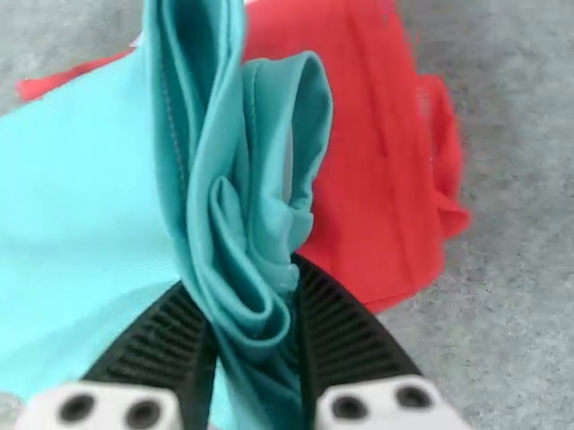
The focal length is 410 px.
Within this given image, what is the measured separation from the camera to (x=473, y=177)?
0.711 ft

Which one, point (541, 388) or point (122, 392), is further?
point (541, 388)

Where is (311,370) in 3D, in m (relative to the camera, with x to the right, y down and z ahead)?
(0.006, 0.033, 0.086)

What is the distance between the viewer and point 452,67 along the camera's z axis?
20.9 cm

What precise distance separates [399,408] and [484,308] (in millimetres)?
180

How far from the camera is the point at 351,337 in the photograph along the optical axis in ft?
0.310

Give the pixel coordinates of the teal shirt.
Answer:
[243, 206]

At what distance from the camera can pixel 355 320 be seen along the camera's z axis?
0.327 ft

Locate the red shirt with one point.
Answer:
[377,161]

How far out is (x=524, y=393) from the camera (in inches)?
9.18

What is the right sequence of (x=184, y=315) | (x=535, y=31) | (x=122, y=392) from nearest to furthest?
1. (x=122, y=392)
2. (x=184, y=315)
3. (x=535, y=31)

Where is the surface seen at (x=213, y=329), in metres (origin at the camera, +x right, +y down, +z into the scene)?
(-0.018, 0.030, 0.103)

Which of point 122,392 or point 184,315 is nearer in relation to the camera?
point 122,392

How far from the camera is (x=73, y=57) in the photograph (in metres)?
0.235

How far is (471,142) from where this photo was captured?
0.703 ft

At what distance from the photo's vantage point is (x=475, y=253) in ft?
0.732

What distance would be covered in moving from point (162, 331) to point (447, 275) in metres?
0.179

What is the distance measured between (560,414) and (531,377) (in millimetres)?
31

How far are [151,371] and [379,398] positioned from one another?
0.150 feet
